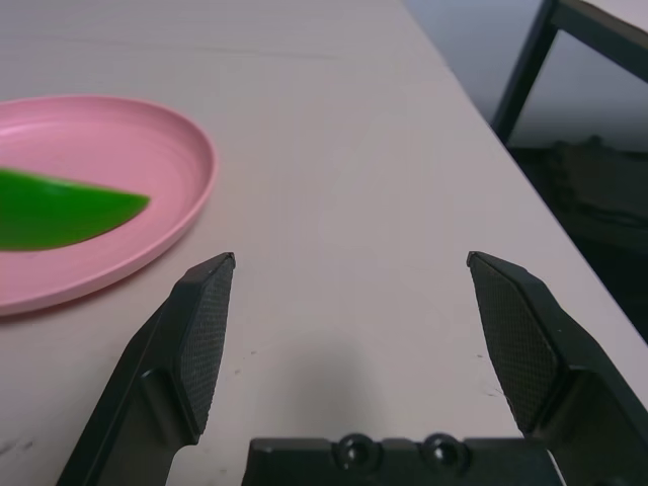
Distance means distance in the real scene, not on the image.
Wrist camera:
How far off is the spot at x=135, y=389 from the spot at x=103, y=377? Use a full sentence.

A string stretched from the spot at x=103, y=377 to the spot at x=135, y=389 would measure 5.2 in.

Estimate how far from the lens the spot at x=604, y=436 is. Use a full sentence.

From where the picture was taken, the spot at x=604, y=436 is about 2.7 in away.

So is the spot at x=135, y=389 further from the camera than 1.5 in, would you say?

Yes.

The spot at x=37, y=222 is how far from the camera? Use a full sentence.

The spot at x=37, y=222 has a depth from the camera of 8.6 in.

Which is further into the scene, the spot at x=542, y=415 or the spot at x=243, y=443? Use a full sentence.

When the spot at x=542, y=415 and the spot at x=243, y=443 are compared by camera distance, the farther is the spot at x=243, y=443.

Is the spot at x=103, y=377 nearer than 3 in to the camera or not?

No.

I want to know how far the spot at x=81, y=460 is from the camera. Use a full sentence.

The spot at x=81, y=460 is at a depth of 2.5 in.

